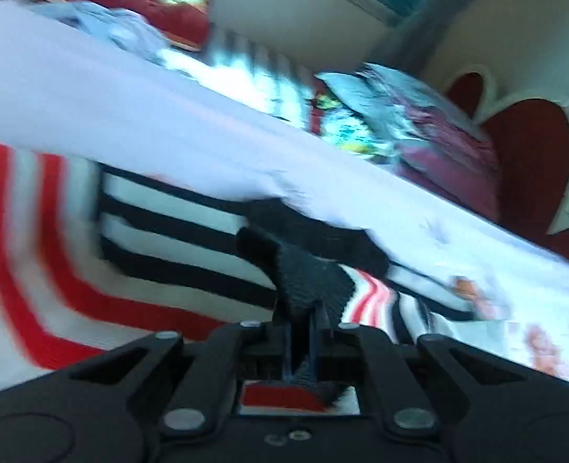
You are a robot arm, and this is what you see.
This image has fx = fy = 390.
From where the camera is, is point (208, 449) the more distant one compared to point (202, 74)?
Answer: no
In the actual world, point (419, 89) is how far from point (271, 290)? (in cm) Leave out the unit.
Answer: 112.3
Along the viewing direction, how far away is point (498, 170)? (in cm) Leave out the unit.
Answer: 117.5
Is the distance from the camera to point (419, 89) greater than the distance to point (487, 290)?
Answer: yes
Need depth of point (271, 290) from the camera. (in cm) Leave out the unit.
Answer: 28.9
